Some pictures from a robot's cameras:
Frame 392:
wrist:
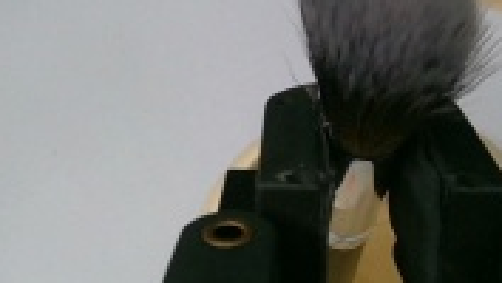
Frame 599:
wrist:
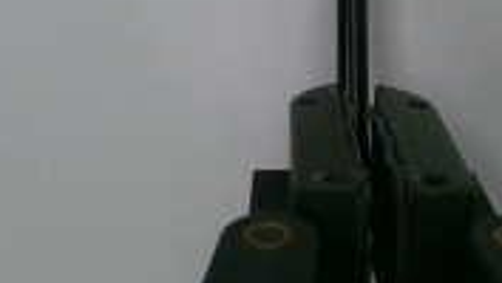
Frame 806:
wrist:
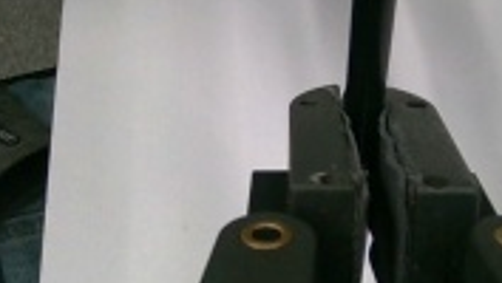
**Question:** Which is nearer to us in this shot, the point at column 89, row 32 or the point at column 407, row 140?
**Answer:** The point at column 407, row 140.

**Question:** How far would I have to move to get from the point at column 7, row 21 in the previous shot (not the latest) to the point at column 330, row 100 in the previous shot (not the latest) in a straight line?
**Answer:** Looks like 7.7 cm.

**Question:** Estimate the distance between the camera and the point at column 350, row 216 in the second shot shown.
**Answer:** I'd estimate 7.6 cm.

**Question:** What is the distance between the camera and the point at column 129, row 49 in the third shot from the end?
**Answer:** That's 38.5 cm.

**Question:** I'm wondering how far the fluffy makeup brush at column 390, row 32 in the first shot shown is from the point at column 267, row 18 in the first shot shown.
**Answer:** Just about 29.1 cm.

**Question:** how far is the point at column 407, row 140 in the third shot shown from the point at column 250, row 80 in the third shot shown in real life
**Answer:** Estimated: 13.4 cm.

